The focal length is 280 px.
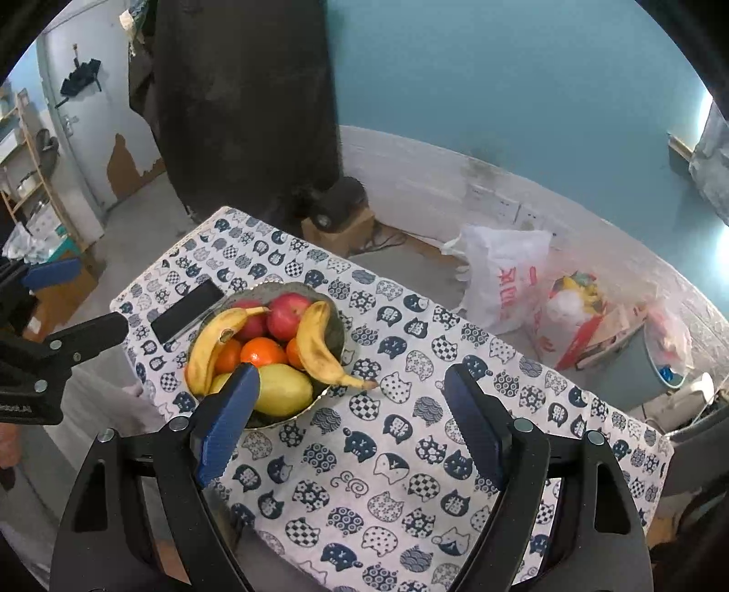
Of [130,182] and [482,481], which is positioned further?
[130,182]

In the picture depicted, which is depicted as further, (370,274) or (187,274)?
(187,274)

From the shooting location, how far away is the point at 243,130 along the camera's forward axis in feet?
2.084

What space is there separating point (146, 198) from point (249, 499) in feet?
7.774

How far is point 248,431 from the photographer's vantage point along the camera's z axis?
1.089ft

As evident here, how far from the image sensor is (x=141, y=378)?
1.214ft

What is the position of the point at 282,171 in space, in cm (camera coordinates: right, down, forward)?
(-22.7, -39.9, 82.8)

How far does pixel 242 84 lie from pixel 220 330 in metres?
0.643

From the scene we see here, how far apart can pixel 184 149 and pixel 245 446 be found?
78.6cm

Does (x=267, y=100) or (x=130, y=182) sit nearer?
(x=267, y=100)

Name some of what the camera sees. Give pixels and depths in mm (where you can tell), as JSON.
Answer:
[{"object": "bowl", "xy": [340, 330], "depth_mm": 372}, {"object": "grey bin", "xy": [638, 369]}, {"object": "black phone", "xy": [187, 312], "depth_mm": 470}]

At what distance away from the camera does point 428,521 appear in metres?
0.249

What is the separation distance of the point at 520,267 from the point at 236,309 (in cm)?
68.9

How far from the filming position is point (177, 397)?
351 millimetres

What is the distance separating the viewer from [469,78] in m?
0.517

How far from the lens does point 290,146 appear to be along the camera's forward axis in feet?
2.596

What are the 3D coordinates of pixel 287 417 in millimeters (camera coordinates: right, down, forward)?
(-75, 141, 295)

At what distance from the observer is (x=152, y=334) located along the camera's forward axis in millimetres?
442
